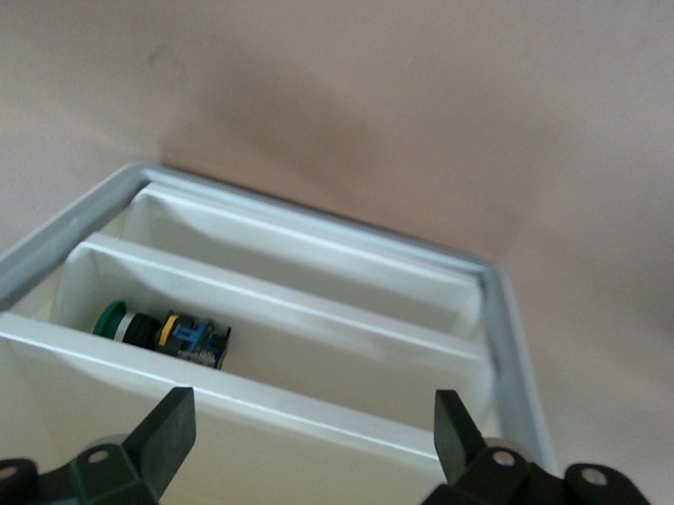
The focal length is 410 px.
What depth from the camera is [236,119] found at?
0.895 feet

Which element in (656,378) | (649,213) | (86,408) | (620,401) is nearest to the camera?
(86,408)

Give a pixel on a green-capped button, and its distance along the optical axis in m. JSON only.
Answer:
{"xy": [163, 328], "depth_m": 0.250}

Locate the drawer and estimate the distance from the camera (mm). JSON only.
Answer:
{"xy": [316, 316], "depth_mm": 240}

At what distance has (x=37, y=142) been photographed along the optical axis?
0.315 m

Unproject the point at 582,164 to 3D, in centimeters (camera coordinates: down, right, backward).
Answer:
(-5.6, 14.8, -24.7)

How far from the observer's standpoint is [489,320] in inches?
10.67

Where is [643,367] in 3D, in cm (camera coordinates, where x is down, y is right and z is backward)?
(9.2, 25.1, -33.5)

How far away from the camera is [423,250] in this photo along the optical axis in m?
0.294

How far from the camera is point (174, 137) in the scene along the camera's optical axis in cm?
28.9

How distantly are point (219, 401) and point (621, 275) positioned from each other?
0.279 meters

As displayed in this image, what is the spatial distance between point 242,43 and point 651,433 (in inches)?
18.87

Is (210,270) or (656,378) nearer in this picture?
(210,270)

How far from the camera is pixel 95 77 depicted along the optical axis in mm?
273

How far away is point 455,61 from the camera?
22.7 cm

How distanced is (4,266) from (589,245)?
345mm

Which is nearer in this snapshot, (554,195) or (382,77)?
(382,77)

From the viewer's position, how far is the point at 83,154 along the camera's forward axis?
12.34 inches

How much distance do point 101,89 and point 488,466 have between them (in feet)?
1.037
